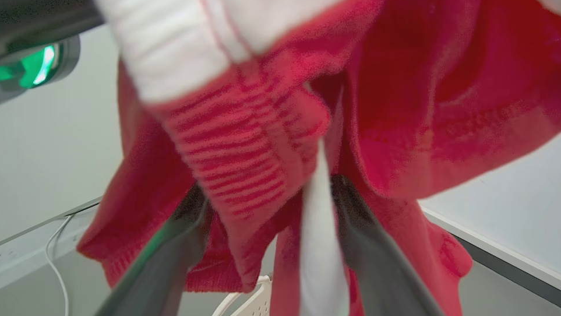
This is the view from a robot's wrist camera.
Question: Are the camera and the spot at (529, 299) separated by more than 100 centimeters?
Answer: no

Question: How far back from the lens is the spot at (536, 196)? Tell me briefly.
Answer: 52.3 centimeters or so.

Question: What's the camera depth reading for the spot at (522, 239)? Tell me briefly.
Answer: It's about 57.0 centimeters away.

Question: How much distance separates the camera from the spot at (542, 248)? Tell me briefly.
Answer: Maybe 54.7 centimeters.

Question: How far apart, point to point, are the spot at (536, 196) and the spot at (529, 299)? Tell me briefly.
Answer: Close to 20.9 centimeters.

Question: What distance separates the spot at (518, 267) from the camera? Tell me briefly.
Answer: That's 59.7 centimeters.

